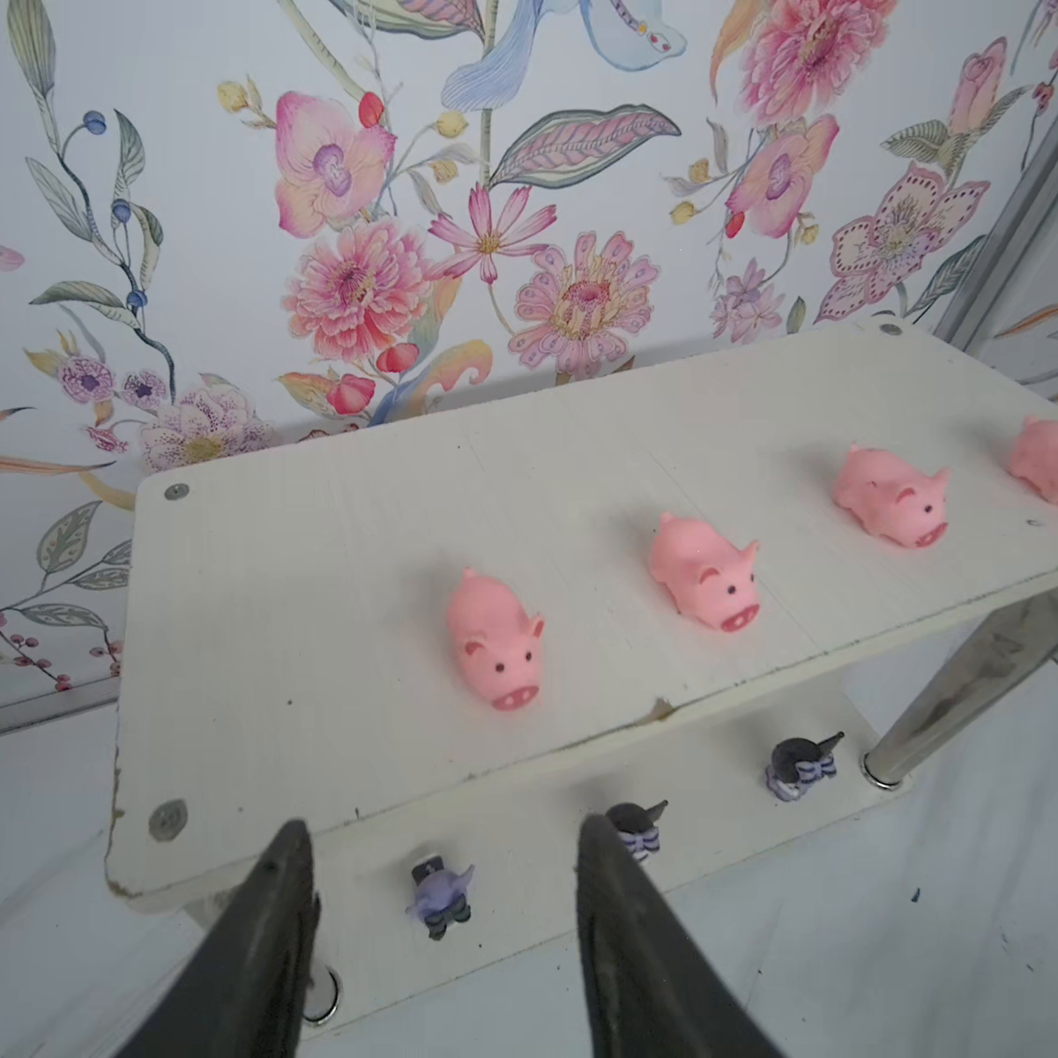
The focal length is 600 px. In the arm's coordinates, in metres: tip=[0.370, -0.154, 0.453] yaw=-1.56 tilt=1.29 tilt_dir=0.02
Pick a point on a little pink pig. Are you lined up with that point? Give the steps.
Little pink pig: at (699, 567)
Spot straight below the gripper: (447, 1000)
Gap right in the picture ≈ 0.100 m
Gap up in the picture ≈ 0.122 m
Picture right, in the arm's axes = (cos(yaw), sin(yaw)) = (cos(-1.56), sin(-1.56)) = (0.011, -1.000)
Picture up, in the arm's axes = (-sin(yaw), cos(yaw)) = (1.000, 0.011)
Move = gap right × picture right + gap up × picture up = 0.100 × (0.011, -1.000) + 0.122 × (1.000, 0.011) = (0.123, -0.099) m
Goal = tip + move = (0.370, -0.154) + (0.123, -0.099) = (0.493, -0.253) m
Distance to move = √(0.123² + (-0.099)²) = 0.158 m
Lined up (within 0.02 m)? 0.158 ≥ 0.02, so no
